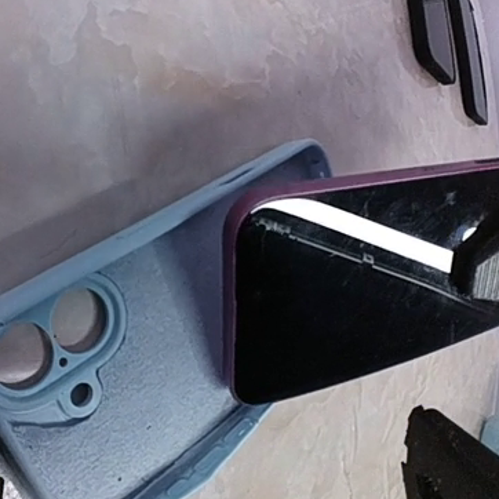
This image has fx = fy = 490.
distance from fingertips to the phone case seen at (124, 425): 3.7 centimeters.
